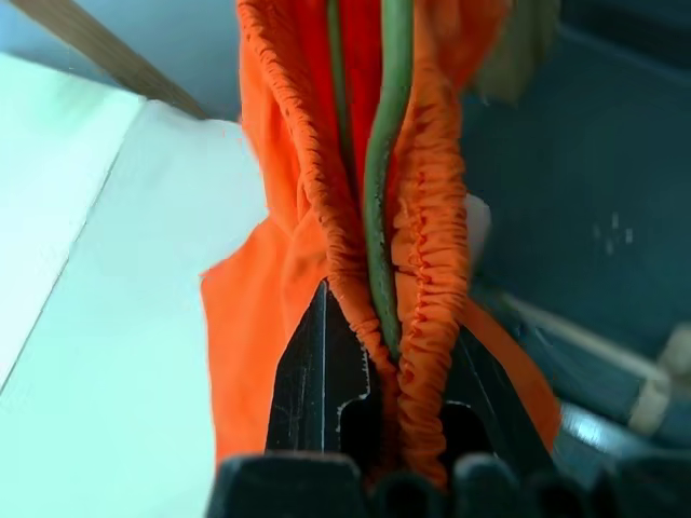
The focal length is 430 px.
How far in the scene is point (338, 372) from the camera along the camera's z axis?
0.063m

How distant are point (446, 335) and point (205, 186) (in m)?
0.383

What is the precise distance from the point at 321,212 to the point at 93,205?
0.495 m

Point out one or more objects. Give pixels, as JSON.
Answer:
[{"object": "wire hanger", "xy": [375, 183]}]

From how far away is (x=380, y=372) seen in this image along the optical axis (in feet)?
0.213

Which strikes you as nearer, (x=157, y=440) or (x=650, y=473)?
(x=650, y=473)

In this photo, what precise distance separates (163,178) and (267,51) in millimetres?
396

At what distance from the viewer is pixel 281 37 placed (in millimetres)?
91

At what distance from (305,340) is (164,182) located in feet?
1.373

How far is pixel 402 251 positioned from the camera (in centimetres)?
7.0

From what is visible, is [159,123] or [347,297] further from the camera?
[159,123]

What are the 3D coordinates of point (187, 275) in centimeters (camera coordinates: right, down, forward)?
(-13.7, 1.8, 38.5)

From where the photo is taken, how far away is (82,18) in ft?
1.562

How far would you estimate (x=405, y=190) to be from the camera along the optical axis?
71 millimetres

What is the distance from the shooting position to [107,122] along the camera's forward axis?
52.1 cm

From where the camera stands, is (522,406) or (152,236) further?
(152,236)

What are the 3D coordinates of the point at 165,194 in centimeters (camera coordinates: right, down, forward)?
(-17.6, -6.2, 43.3)

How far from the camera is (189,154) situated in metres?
0.436
